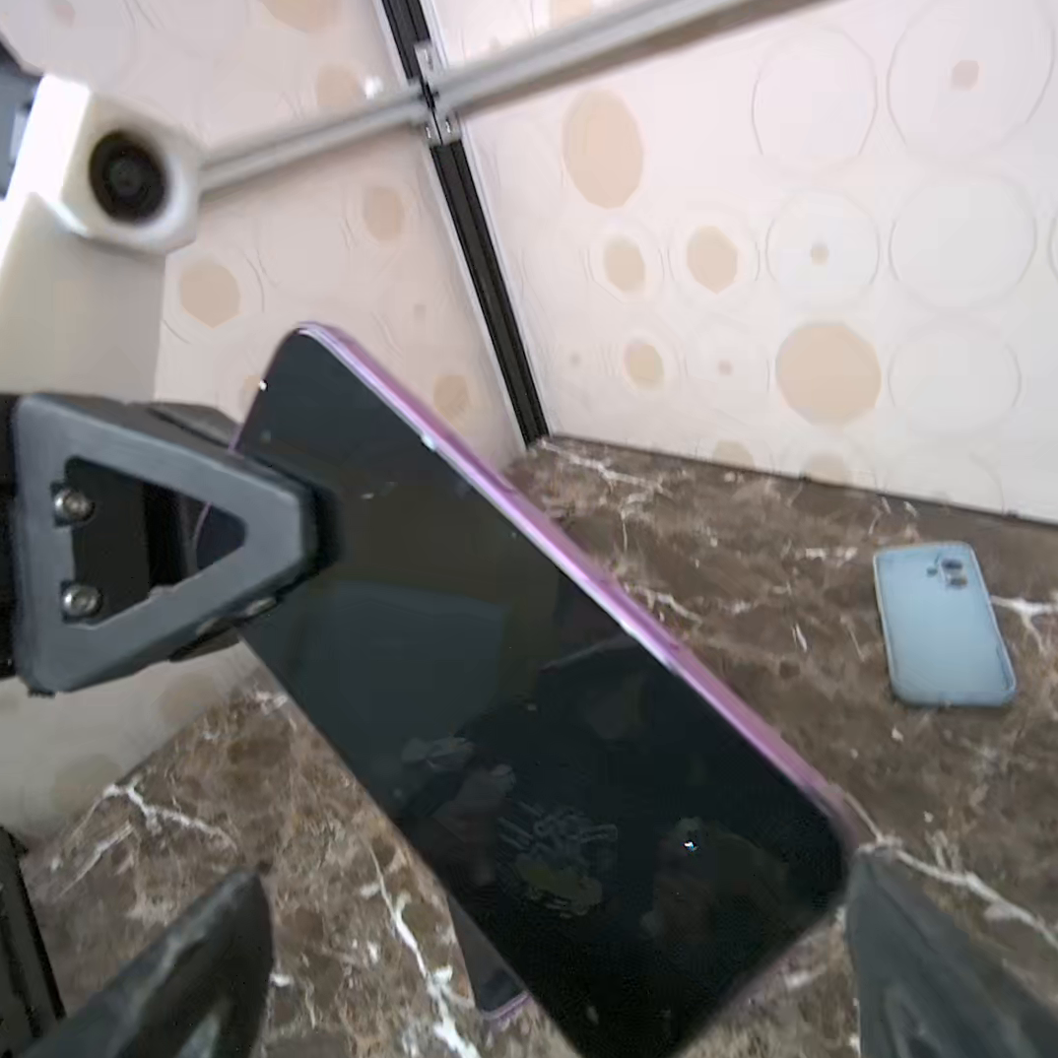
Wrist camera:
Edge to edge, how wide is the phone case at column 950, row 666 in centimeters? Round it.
Approximately 8 centimetres.

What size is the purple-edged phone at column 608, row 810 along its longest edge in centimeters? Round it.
It's about 14 centimetres long.

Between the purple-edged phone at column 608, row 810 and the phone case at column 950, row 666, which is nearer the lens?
The purple-edged phone, by the look of it.

